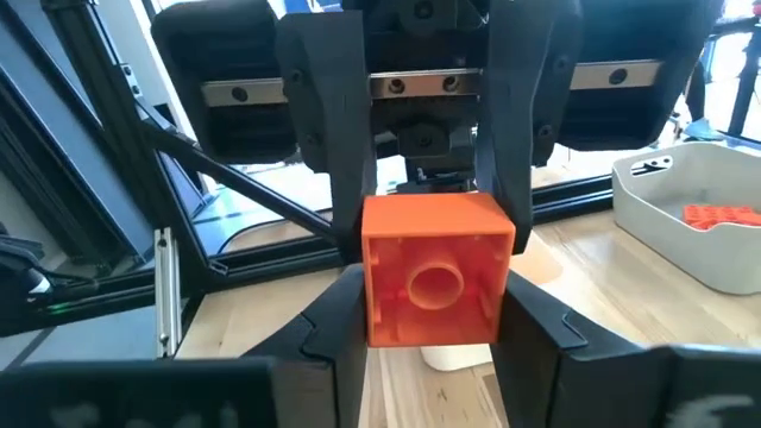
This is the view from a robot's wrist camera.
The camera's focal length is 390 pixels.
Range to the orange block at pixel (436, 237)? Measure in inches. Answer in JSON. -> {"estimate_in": 3.3}
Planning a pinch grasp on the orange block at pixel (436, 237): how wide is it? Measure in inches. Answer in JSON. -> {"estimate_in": 1.2}
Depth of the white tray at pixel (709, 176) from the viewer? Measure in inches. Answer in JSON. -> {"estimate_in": 19.6}
